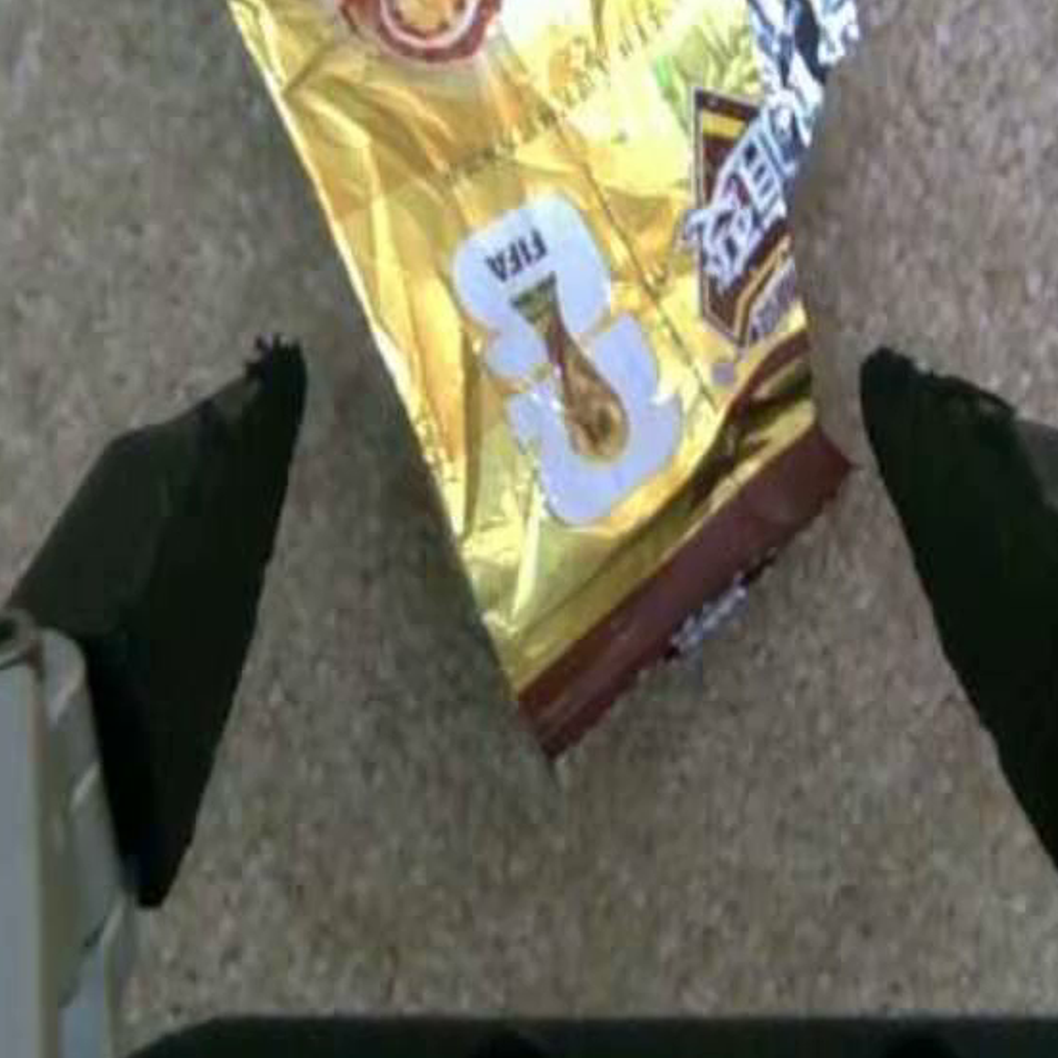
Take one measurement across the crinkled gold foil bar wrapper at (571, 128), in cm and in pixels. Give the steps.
True size ≈ 7.0 cm
Edges: (331, 233), (854, 6)
Size in the image = √((854 - 331)² + (233 - 6)²) = 570 px
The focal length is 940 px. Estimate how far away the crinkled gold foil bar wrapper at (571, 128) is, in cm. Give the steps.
Depth = focal length · true size / size in the image = 940 · 7.0 / 570 = 11.5 cm
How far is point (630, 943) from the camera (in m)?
0.13
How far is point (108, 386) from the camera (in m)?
0.13
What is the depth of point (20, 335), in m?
0.13
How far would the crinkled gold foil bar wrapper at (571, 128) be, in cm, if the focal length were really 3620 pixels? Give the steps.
Depth = focal length · true size / size in the image = 3620 · 7.0 / 570 = 44.5 cm
